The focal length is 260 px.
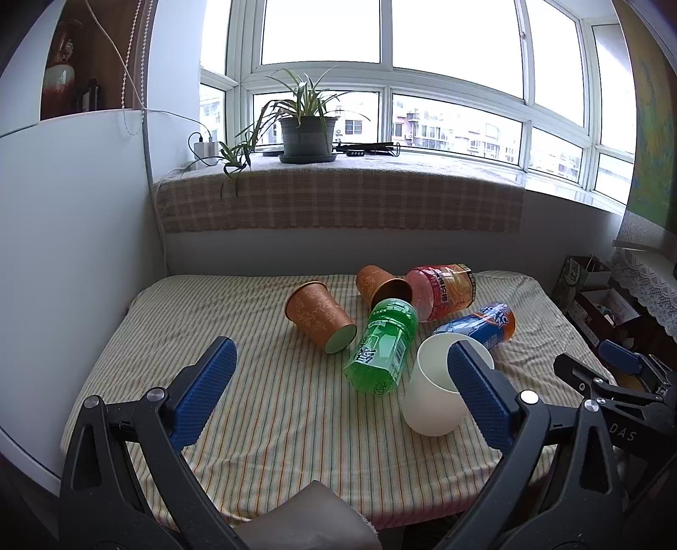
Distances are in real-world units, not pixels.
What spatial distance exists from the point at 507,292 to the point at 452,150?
3.499 ft

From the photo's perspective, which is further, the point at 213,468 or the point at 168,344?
the point at 168,344

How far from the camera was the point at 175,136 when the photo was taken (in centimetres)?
55.0

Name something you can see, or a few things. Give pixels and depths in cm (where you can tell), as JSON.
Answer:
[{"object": "red cup", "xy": [444, 288], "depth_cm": 34.6}, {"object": "white wall panel", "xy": [72, 254]}, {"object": "white cup", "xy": [436, 391], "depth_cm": 18.3}, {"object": "potted plant", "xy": [307, 131], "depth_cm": 55.2}, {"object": "green cup", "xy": [381, 347], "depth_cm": 27.0}, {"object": "blue-orange cup", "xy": [480, 324], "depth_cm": 28.6}]

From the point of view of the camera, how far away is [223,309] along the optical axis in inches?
15.88

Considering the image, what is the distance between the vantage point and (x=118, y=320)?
39.2 cm

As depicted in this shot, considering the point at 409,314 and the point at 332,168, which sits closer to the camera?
the point at 409,314

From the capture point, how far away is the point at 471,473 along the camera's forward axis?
17.0cm

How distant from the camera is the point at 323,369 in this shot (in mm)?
309

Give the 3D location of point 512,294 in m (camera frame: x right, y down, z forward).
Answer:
(0.336, 0.051, 0.423)

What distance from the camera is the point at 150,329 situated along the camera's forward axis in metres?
0.343

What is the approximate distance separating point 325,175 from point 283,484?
519mm

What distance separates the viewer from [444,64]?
3.193 feet

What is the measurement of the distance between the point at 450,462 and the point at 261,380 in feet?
0.773

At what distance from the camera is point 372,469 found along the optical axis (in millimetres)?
193

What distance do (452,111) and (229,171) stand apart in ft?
3.983

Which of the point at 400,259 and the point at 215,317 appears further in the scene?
the point at 400,259

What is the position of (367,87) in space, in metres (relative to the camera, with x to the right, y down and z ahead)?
(0.132, -0.859, 1.024)
